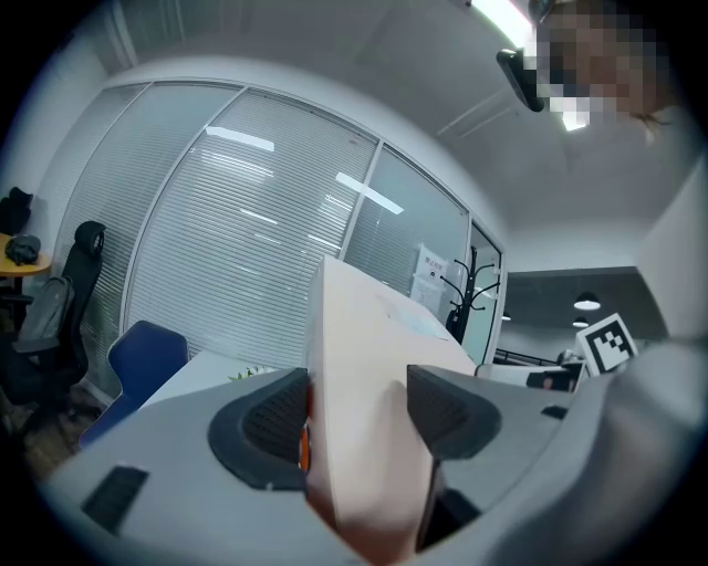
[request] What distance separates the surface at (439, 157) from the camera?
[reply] 124.1cm
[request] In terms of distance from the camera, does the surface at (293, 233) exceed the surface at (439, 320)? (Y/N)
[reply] N
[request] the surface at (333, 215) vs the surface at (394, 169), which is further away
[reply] The surface at (394, 169)
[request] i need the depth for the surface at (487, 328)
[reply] 156.9cm
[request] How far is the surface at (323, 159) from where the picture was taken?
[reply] 84.5cm
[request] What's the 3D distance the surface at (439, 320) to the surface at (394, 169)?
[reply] 116.0cm
